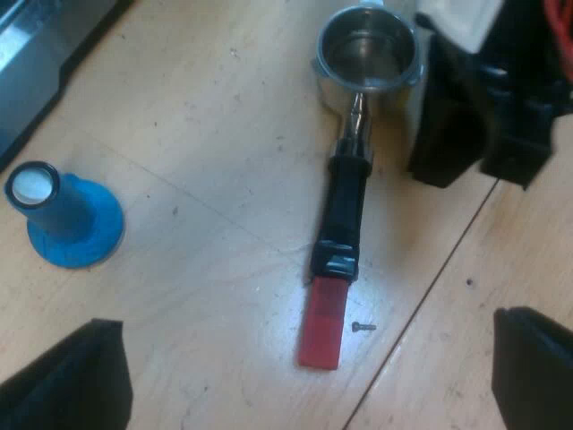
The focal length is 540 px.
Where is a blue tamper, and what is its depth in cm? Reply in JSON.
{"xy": [70, 219], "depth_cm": 27.0}
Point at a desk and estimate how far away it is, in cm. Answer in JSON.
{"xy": [206, 152], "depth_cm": 33.0}
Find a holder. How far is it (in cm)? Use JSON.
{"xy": [346, 193], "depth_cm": 30.7}
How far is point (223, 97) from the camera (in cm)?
34.0
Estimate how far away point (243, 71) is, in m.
0.345
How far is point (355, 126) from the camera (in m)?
0.314
